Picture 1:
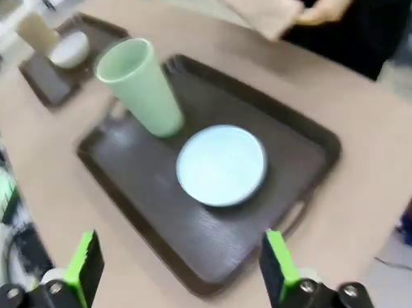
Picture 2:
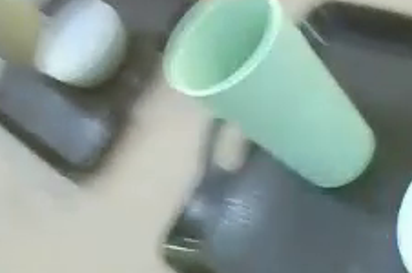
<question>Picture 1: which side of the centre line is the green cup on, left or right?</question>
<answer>left</answer>
